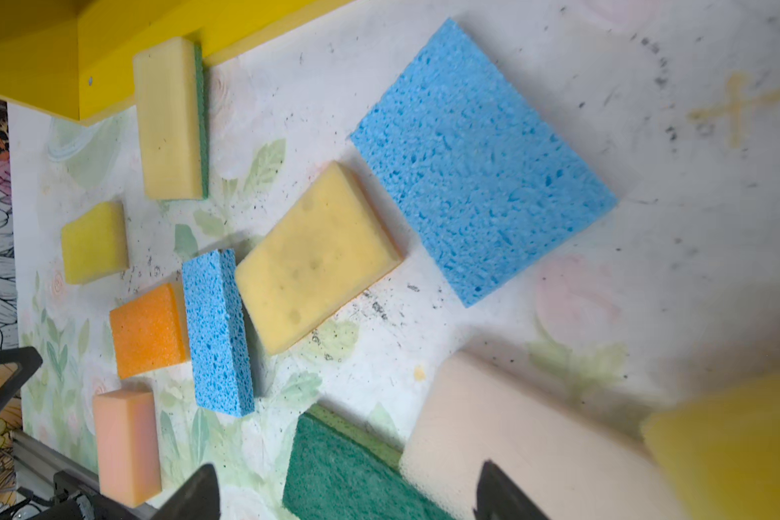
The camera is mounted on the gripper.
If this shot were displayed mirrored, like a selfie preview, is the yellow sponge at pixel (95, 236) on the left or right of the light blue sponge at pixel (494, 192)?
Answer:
Right.
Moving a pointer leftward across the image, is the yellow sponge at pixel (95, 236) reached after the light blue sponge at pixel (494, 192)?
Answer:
Yes.
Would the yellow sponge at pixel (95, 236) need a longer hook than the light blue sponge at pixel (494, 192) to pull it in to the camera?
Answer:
Yes.
